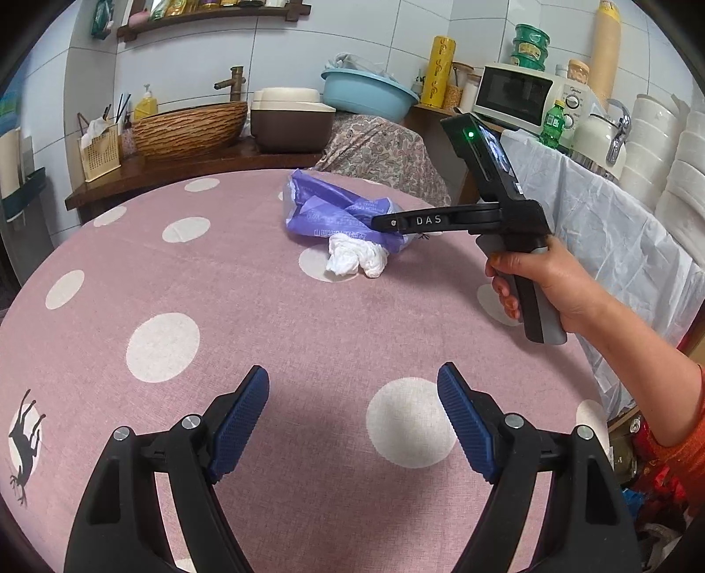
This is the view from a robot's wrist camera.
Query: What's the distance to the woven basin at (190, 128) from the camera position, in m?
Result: about 0.500 m
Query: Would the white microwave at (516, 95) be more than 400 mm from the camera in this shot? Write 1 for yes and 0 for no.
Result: 1
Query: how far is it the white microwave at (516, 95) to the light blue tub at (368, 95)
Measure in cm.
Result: about 51.3 cm
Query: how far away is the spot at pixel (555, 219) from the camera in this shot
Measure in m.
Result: about 0.538 m
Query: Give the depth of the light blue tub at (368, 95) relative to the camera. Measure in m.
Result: about 0.664 m
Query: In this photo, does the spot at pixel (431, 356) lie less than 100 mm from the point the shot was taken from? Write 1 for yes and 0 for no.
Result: 0
